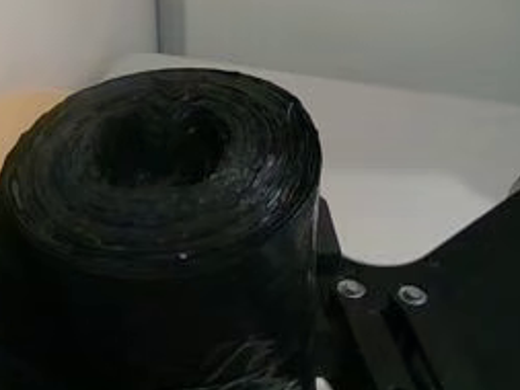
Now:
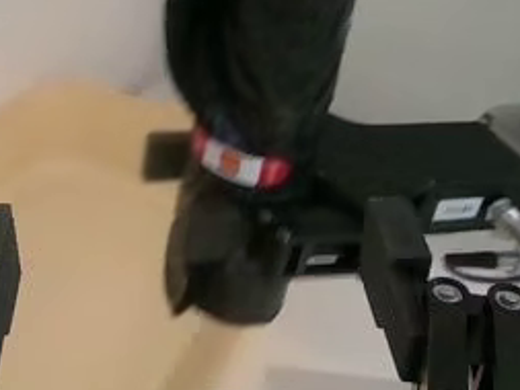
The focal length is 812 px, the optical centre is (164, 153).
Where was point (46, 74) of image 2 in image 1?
out of view
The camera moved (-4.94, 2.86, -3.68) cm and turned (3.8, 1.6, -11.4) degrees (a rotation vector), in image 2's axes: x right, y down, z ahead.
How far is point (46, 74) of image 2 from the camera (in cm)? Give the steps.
Match in image 1: out of view, so can't triangulate
Estimated depth ≈ 69.3 cm
